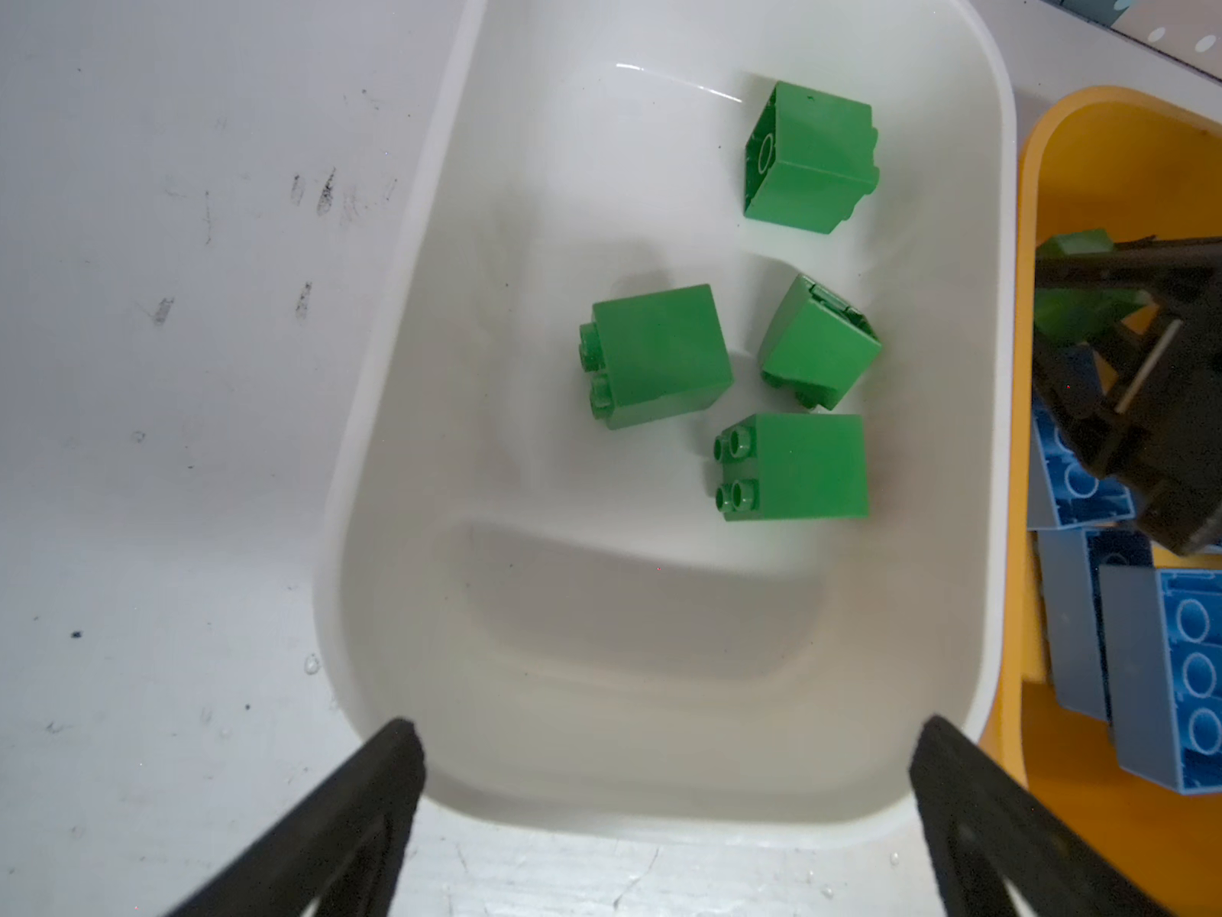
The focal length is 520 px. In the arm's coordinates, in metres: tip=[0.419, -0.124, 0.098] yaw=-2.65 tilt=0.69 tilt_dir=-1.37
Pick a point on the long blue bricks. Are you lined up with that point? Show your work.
Long blue bricks: at (1180, 682)
Spot straight below the gripper: (603, 659)
Offset right in the picture ≈ 0.181 m
Offset up in the picture ≈ -0.007 m
Picture right, in the arm's axes = (cos(yaw), sin(yaw)) = (cos(-2.65), sin(-2.65)) = (-0.882, -0.472)
Picture up, in the arm's axes = (-sin(yaw), cos(yaw)) = (0.472, -0.882)
Move = offset right * picture right + offset up * picture up = 0.181 * (-0.882, -0.472) + (-0.007) * (0.472, -0.882) = (-0.163, -0.079) m
New position = tip + move = (0.419, -0.124) + (-0.163, -0.079) = (0.256, -0.203) m
Length of the move = sqrt((-0.163)^2 + (-0.079)^2) = 0.181 m
Lined up (within 0.02 m)? 0.181 >= 0.02, so no
